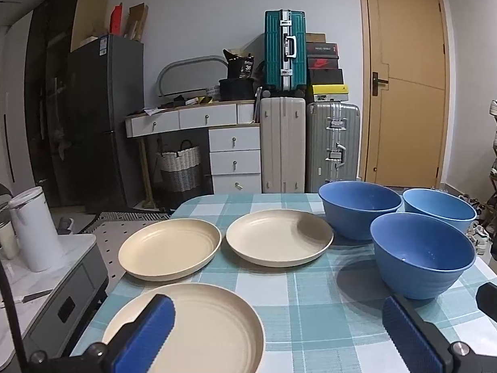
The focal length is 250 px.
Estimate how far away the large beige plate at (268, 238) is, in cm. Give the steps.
Actual size ≈ 19.3 cm
Edge pixels: (226, 238), (333, 238)
Apparent size = 333 - 226 = 107 px
Depth = focal length · actual size / apparent size = 250 · 19.3 / 107 = 45.1 cm
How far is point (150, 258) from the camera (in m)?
0.40
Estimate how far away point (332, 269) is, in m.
0.39
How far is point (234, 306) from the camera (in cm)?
29.4
